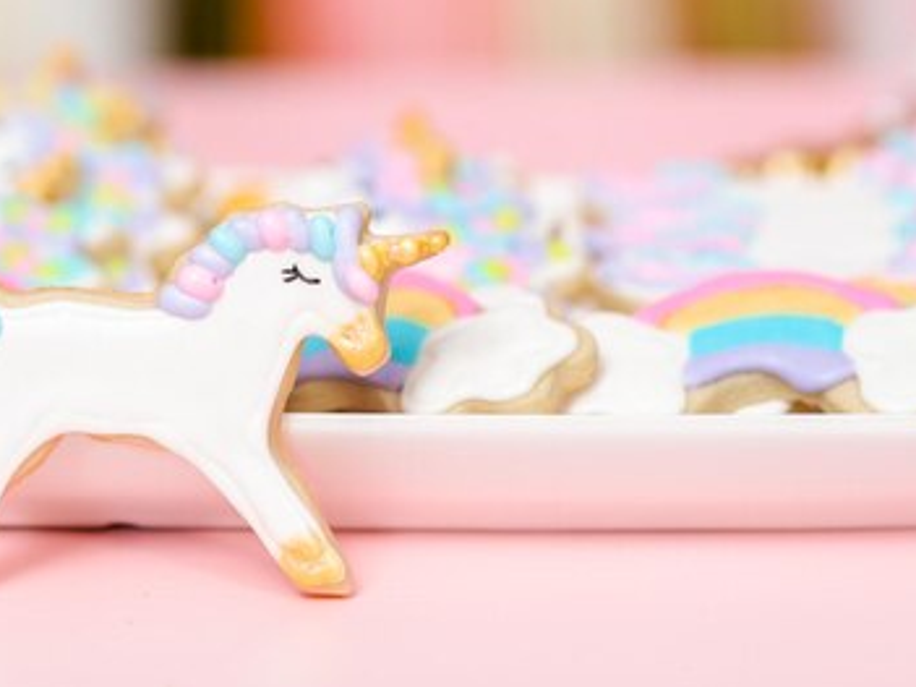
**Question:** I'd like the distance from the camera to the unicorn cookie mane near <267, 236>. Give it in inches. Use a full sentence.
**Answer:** Measured from the camera, the unicorn cookie mane near <267, 236> is 21.1 in away.

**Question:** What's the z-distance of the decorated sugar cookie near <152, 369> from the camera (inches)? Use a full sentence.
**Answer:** Seen from the camera, the decorated sugar cookie near <152, 369> lies at a depth of 21.1 in.

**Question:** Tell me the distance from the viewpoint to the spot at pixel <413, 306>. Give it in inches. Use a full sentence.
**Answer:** From where the picture was taken, the spot at pixel <413, 306> is about 22.9 in away.

